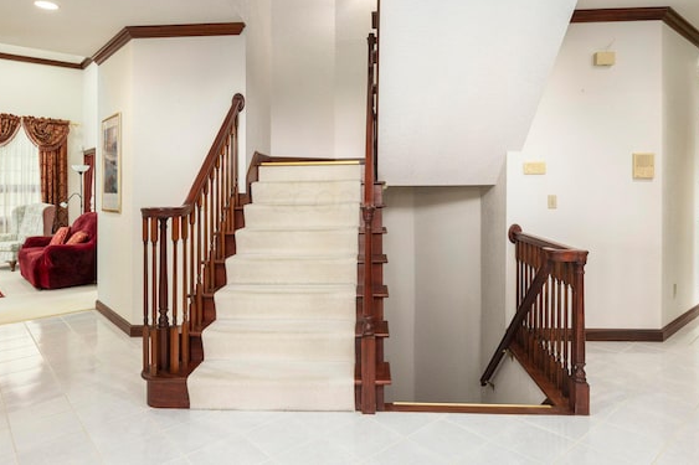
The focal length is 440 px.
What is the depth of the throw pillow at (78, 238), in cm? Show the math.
Opposite edges: (65, 243), (89, 237)
Real span ≈ 33.8 cm
Span in pixels = √((89 - 65)² + (243 - 237)²) = 25 px
Depth = focal length · real span / span in pixels = 440 · 33.8 / 25 = 594.9 cm
